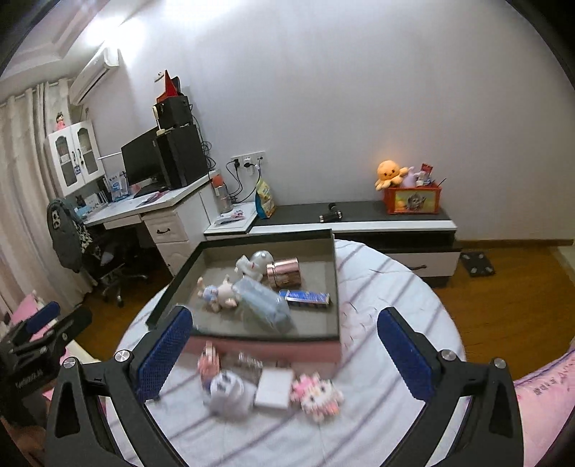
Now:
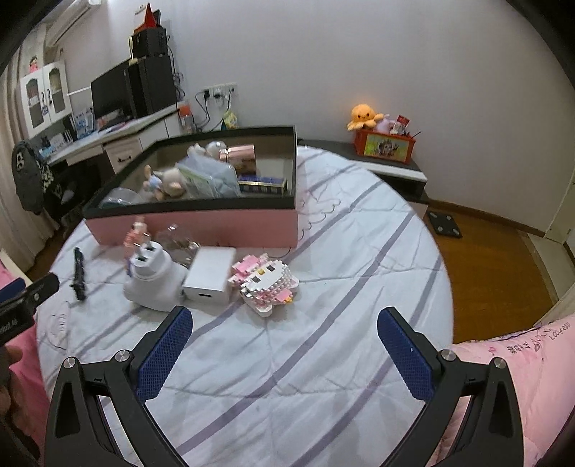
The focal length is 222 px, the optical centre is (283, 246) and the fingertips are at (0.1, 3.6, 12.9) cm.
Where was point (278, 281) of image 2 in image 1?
[328, 399]
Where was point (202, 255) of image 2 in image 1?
[267, 377]
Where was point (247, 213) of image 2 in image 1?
[302, 345]
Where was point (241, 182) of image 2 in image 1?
[289, 299]
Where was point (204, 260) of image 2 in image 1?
[269, 381]
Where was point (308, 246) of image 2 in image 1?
[350, 361]
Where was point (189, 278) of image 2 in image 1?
[258, 395]
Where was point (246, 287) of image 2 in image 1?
[305, 404]
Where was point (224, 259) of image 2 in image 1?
[284, 380]
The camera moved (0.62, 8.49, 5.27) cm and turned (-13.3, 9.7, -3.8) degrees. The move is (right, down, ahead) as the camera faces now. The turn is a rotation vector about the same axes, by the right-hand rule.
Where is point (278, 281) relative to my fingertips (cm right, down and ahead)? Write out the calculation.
Same point in image 1: (328, 399)
Lens distortion: too large to triangulate
Depth ~ 16.8 cm
Right of the camera = (x - centre x) * depth / focal length = (278 - 283) * 16.8 / 222 = -0.4 cm
Down from the camera = (y - centre y) * depth / focal length = (281 - 246) * 16.8 / 222 = 2.6 cm
Offset = (right, down, depth) - fingertips = (-0.4, 2.6, 16.8) - (0.1, 3.6, 12.9) = (-0.5, -1.0, 3.9) cm
Between the fingers? no
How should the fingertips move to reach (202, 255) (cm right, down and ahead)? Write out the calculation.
Same point in image 1: (267, 377)
Lens distortion: too large to triangulate
Depth ~ 19.4 cm
Right of the camera ~ -7.4 cm
Down from the camera ~ 0.9 cm
Offset = (right, down, depth) - fingertips = (-7.4, 0.9, 19.4) - (0.1, 3.6, 12.9) = (-7.5, -2.7, 6.5) cm
Between the fingers? no
